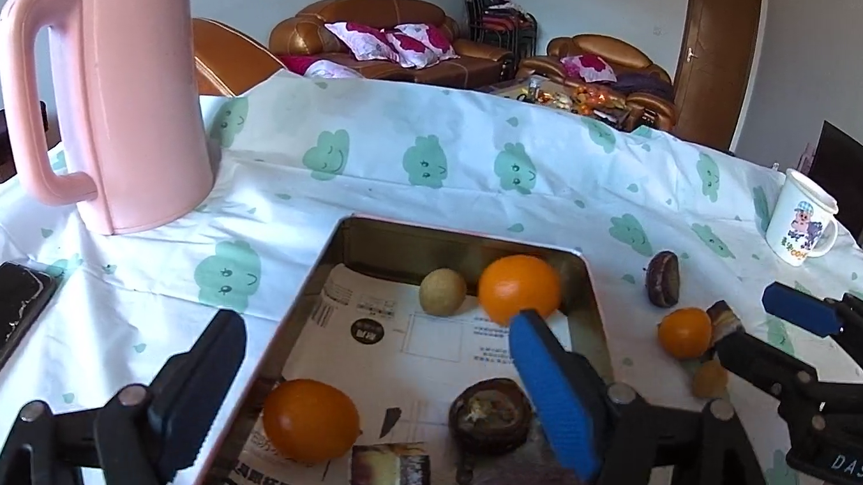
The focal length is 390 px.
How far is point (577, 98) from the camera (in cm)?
194.3
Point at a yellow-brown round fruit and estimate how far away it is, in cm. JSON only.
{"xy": [442, 291], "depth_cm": 21.3}
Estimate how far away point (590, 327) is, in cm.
17.4
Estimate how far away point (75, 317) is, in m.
0.184
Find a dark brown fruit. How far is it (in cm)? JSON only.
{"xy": [661, 274], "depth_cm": 22.4}
